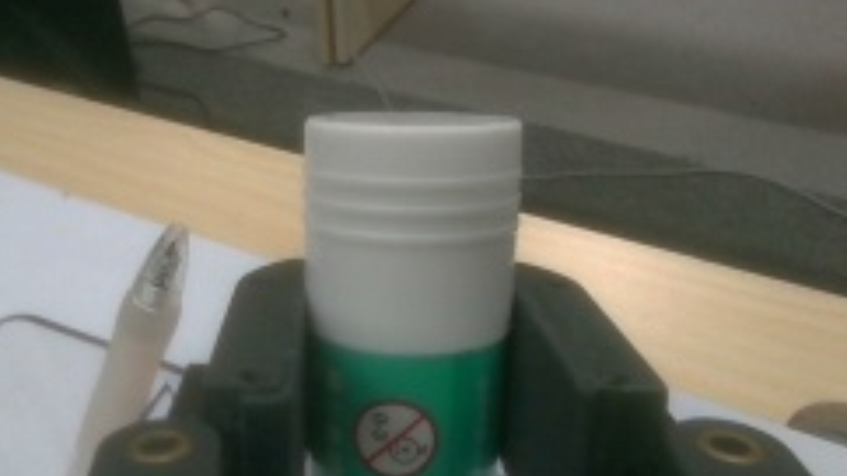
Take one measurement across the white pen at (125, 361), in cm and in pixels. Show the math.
Actual size ≈ 1.1 cm
Endpoints: (107, 356), (160, 373)
Size in pixels = √((160 − 107)² + (373 − 356)²) = 56 px
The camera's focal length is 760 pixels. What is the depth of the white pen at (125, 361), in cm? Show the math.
Depth = focal length × actual size / size in pixels = 760 × 1.1 / 56 = 14.9 cm
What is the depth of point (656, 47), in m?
1.77
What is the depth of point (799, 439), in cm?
25.5
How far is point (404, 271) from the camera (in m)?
0.07
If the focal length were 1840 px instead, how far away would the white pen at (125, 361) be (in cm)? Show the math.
Depth = focal length × actual size / size in pixels = 1840 × 1.1 / 56 = 36.1 cm
